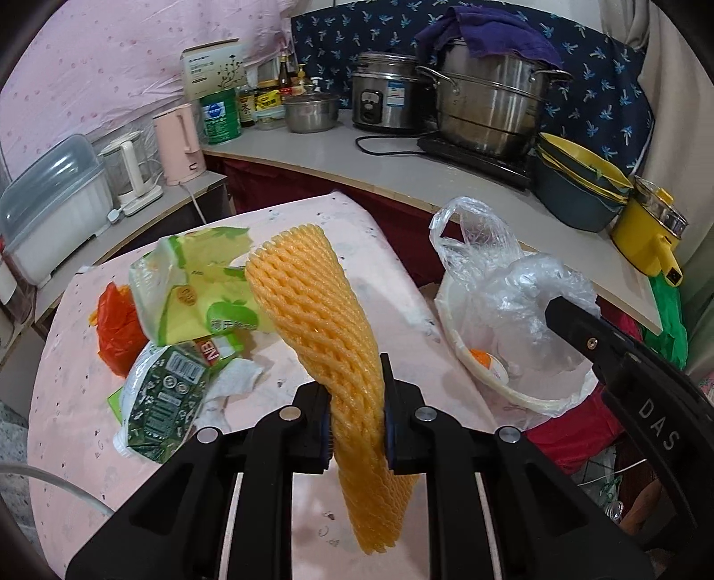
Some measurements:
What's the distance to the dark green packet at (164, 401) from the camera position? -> Approx. 180 mm.
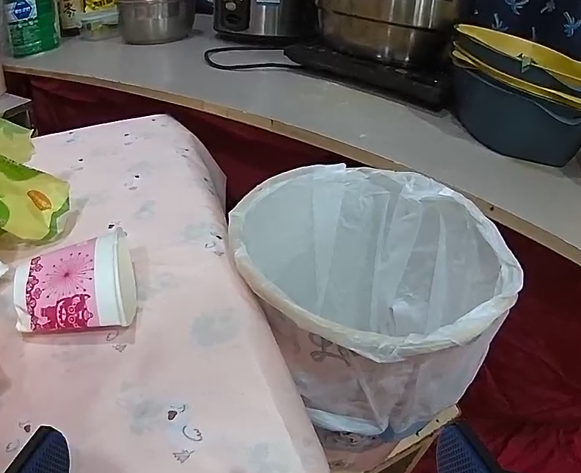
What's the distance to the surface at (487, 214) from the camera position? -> Approx. 446 mm.
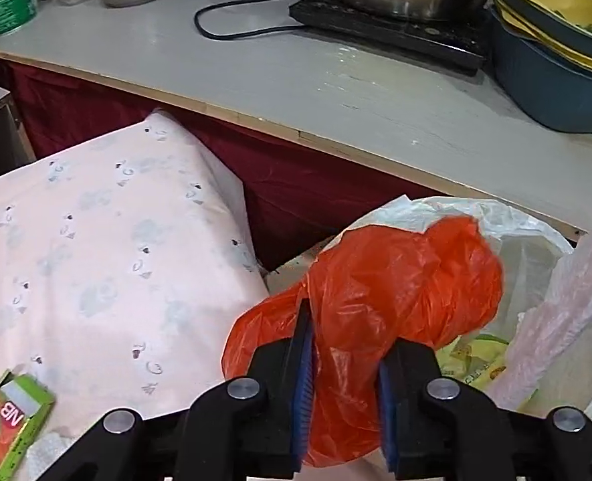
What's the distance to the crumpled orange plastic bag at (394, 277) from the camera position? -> Approx. 104 mm.
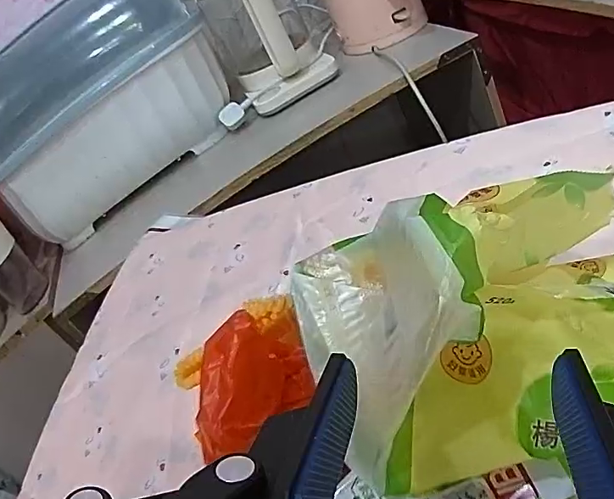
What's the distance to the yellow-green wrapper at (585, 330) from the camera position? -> Approx. 174 mm.
